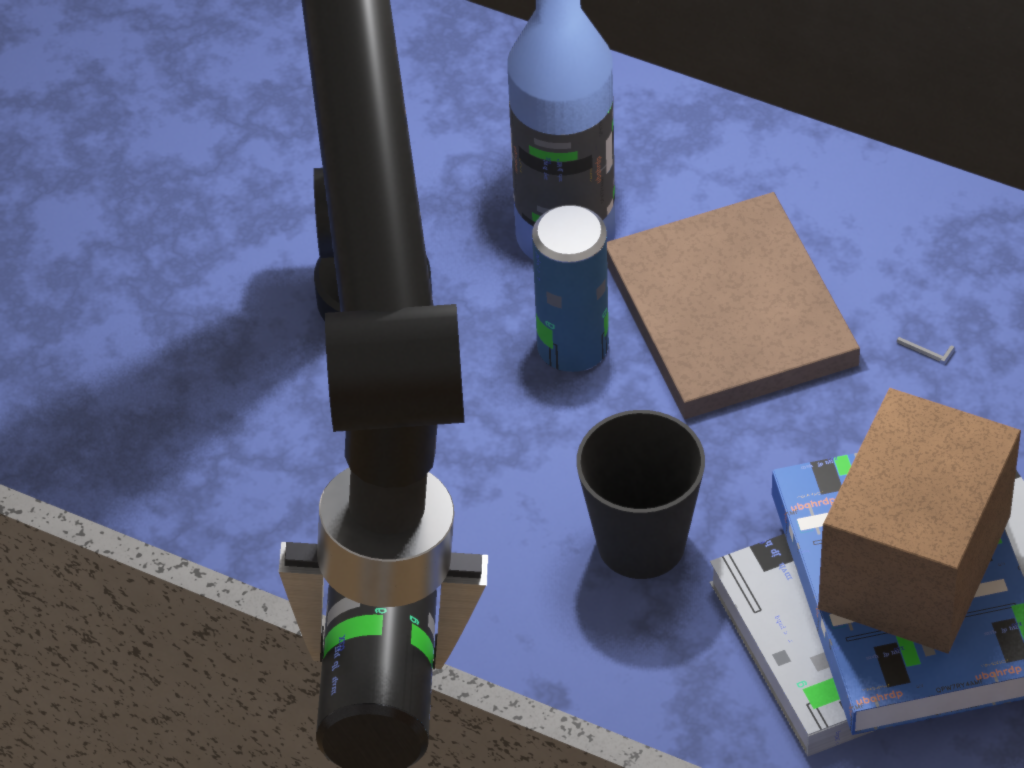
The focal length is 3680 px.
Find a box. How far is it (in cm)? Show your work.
Location: (730, 305)
Opposite edges: (640, 332), (820, 276)
Size in pixels = √((820 - 640)² + (332 - 276)²) = 189 px
Physical size ≈ 14.2 cm
Depth = focal length · physical size / size in pixels = 3680 · 14.2 / 189 = 276.5 cm
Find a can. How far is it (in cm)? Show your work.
Location: (571, 288)
Opposite edges: (535, 289), (607, 288)
Size in pixels = √((607 - 535)² + (289 - 288)²) = 72 px
Physical size ≈ 5.2 cm
Depth = focal length · physical size / size in pixels = 3680 · 5.2 / 72 = 265.8 cm
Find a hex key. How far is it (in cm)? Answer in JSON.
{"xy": [926, 351], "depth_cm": 270.8}
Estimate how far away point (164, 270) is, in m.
2.79
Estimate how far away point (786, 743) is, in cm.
250.6
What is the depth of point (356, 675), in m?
2.15
